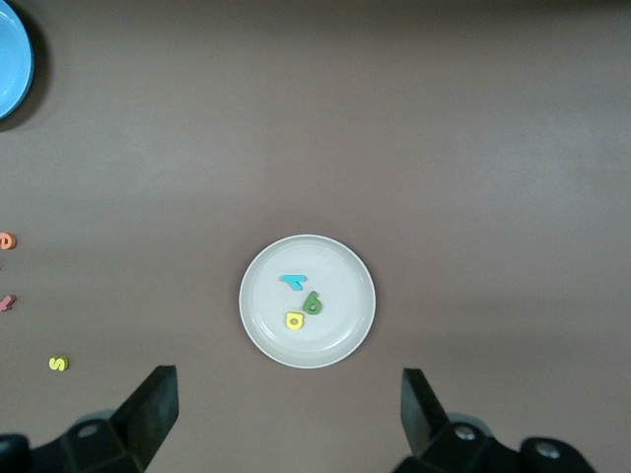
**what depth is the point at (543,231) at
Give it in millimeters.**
560 mm

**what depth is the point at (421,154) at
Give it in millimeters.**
557 mm

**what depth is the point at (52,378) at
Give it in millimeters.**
598 mm

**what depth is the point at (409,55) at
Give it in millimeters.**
547 mm

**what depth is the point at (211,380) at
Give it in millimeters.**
591 mm

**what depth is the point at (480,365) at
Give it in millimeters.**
576 mm

